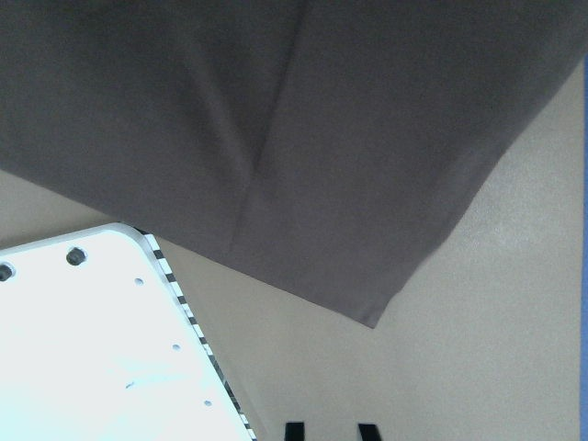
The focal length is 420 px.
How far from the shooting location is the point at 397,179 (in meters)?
0.240

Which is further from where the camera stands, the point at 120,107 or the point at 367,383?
the point at 367,383

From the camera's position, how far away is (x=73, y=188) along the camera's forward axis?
0.260 m

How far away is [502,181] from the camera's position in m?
0.233

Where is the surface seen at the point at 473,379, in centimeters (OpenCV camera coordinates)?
(12.5, 11.2, 29.6)

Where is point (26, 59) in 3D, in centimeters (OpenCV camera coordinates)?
(-14.8, -8.8, 23.2)

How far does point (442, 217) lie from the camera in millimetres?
247

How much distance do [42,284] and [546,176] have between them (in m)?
0.314

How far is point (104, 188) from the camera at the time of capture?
0.847 ft

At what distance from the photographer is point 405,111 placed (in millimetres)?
223

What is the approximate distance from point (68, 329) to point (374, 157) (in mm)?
240

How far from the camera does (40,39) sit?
227mm

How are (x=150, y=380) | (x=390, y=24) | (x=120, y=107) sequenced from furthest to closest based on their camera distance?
(x=150, y=380) > (x=120, y=107) > (x=390, y=24)

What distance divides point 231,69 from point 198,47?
0.020 m

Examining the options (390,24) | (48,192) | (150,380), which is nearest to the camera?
(390,24)

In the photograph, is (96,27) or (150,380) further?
(150,380)

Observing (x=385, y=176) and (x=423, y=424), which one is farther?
(x=423, y=424)

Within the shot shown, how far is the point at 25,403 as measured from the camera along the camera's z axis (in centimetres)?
34.0

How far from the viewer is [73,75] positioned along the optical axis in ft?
0.765

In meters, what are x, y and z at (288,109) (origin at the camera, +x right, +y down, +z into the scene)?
(-0.003, -0.059, 0.229)

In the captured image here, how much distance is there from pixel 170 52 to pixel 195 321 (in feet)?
0.580

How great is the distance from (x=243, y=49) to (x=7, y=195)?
0.178 m

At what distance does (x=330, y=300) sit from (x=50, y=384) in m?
0.229
